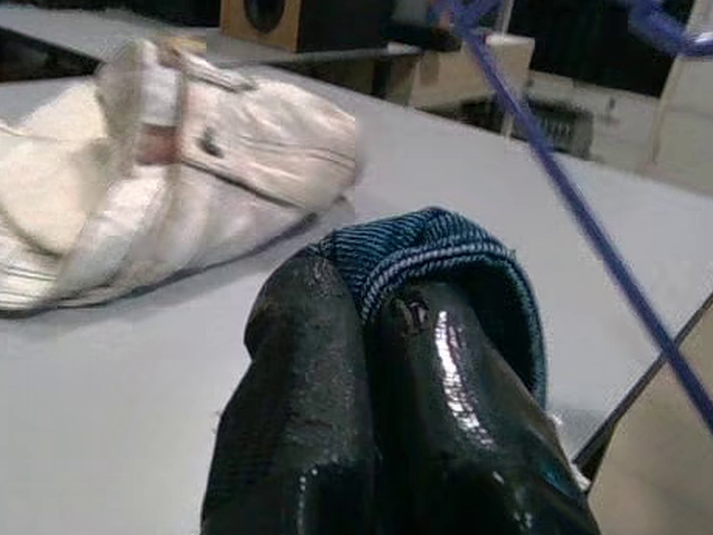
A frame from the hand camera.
In this photo, of the spot at pixel 354,332 and the spot at pixel 698,269, the one closer to the camera is the spot at pixel 354,332.
Looking through the camera, the spot at pixel 349,365 is about 3 inches away.
The segment joining the spot at pixel 470,301 and the spot at pixel 307,179 has a length of 14 inches.
